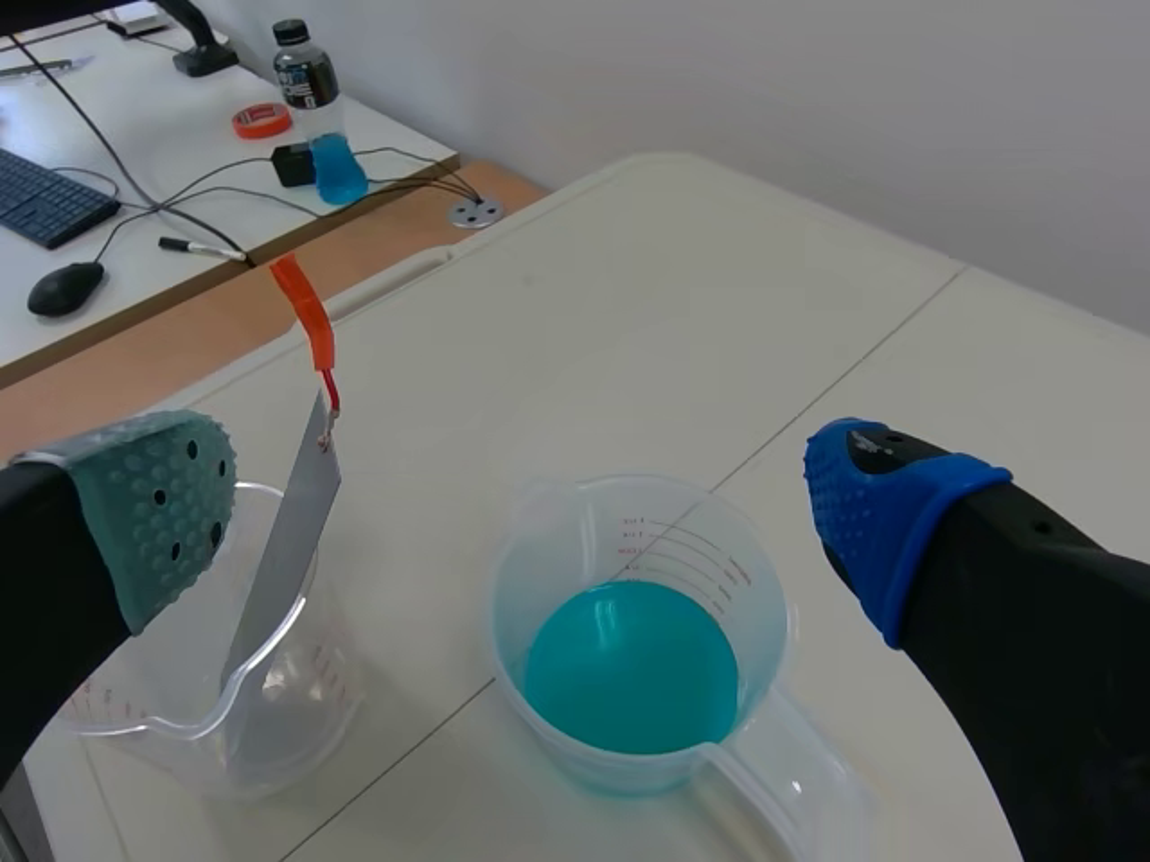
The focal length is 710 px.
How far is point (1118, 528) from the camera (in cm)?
31.5
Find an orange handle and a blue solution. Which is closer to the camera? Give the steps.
Orange handle: pixel (320, 333), depth ≈ 20.3 cm
Blue solution: pixel (342, 180), depth ≈ 93.4 cm
Comparison: 20.3 < 93.4
Closer to the camera: orange handle
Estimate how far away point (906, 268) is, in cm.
44.7
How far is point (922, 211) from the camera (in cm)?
60.1
